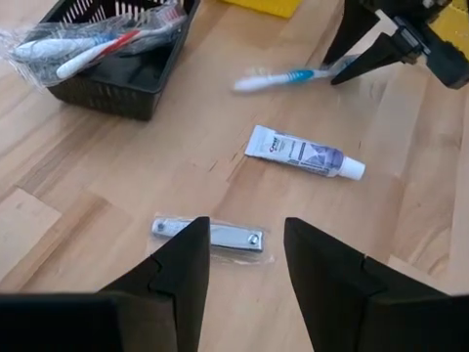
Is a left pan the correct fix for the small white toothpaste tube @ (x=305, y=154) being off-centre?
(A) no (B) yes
A

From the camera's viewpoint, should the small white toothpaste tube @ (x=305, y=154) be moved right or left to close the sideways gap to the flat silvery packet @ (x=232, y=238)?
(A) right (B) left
B

